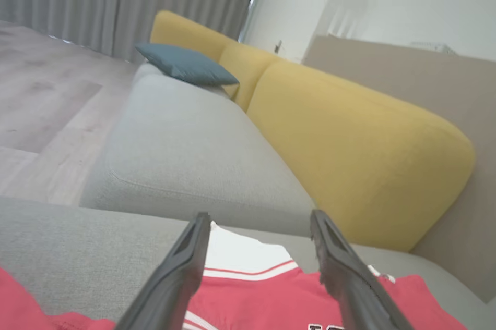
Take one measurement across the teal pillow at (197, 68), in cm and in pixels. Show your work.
Real span ≈ 64.1 cm
Edges: (135, 48), (238, 82)
Span in the image = sqrt((238 - 135)^2 + (82 - 48)^2) = 108 px
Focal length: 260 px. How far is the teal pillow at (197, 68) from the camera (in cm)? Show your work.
Depth = focal length * real span / span in the image = 260 * 64.1 / 108 = 154.3 cm
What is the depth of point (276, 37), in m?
2.169
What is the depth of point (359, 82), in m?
1.200
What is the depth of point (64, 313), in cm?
21.1
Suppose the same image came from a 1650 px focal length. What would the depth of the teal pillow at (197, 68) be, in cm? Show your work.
Depth = focal length * real span / span in the image = 1650 * 64.1 / 108 = 979.3 cm
